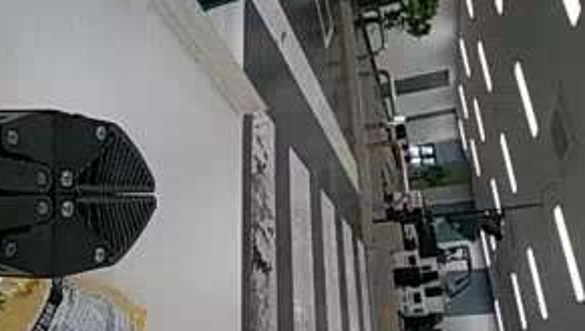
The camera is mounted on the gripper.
In terms of distance to the camera, between the spot at [173, 163] and the spot at [228, 255] the larger belongs to the spot at [228, 255].
The z-distance from the camera to the spot at [294, 79] is 4.13 m.
The camera is separated from the spot at [330, 27] by 6.87 m.
By my estimate, the spot at [388, 309] is 7.08 m from the camera.
The spot at [328, 49] sits 6.26 m from the camera.
